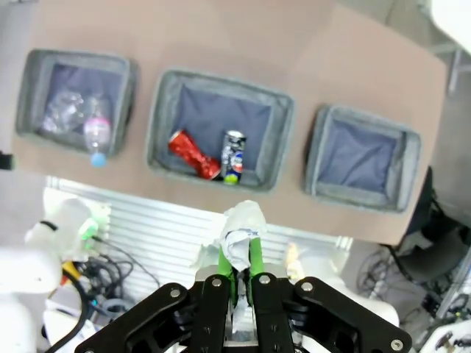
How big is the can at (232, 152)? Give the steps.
Actual size ~ 11.4 cm
Opposite edges: (229, 183), (235, 130)
Apparent size = sqrt((235 - 229)**2 + (183 - 130)**2) = 53 px
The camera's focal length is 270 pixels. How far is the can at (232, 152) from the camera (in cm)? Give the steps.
Distance from the camera = focal length * actual size / apparent size = 270 * 11.4 / 53 = 58.1 cm
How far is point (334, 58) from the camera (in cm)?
58.1
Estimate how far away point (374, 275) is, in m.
1.777
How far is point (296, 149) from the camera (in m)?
0.634
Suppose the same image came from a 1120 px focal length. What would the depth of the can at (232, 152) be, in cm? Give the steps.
Distance from the camera = focal length * actual size / apparent size = 1120 * 11.4 / 53 = 240.9 cm
